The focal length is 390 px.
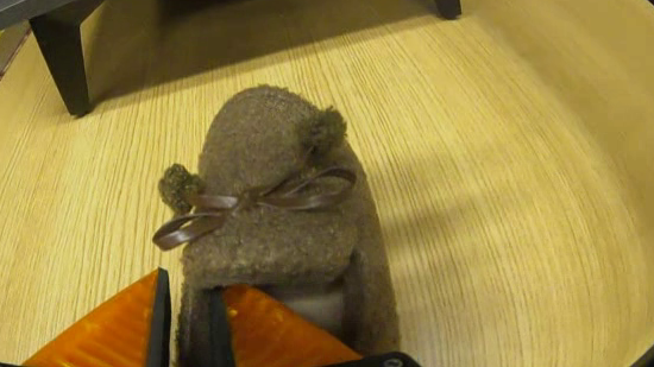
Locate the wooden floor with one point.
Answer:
(527,151)

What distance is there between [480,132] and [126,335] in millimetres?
203

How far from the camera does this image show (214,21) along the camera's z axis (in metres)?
0.300

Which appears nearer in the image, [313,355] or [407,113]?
[313,355]

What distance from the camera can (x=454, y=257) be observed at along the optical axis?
0.579ft

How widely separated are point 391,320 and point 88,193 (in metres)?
0.188

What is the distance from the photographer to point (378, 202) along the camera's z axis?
19.6 cm

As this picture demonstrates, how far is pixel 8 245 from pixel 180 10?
0.943ft

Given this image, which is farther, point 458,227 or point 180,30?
point 180,30

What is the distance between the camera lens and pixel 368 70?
24.8 cm

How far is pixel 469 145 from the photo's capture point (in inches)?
8.25

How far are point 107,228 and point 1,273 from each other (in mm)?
81

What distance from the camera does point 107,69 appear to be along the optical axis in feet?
0.899

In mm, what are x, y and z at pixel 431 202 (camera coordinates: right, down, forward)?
(53, 12, 193)

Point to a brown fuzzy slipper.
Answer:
(272, 198)

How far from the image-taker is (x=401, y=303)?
6.57 inches

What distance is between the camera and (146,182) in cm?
20.8

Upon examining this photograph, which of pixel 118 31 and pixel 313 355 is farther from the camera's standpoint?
pixel 118 31

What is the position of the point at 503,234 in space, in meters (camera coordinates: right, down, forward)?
(0.090, 0.032, 0.179)
